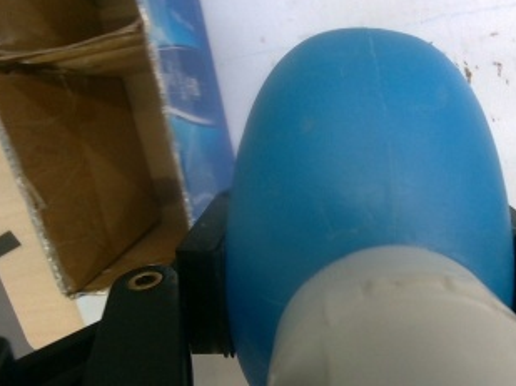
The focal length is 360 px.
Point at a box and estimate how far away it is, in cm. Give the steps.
Location: (91, 60)
Edge pixels: (4, 144), (217, 96)
Apparent size = √((217 - 4)² + (144 - 96)²) = 218 px
Physical size ≈ 16.5 cm
Depth = focal length × physical size / apparent size = 360 × 16.5 / 218 = 27.2 cm
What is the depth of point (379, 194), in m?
0.069
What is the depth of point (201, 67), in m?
0.313
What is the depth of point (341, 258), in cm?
6.6
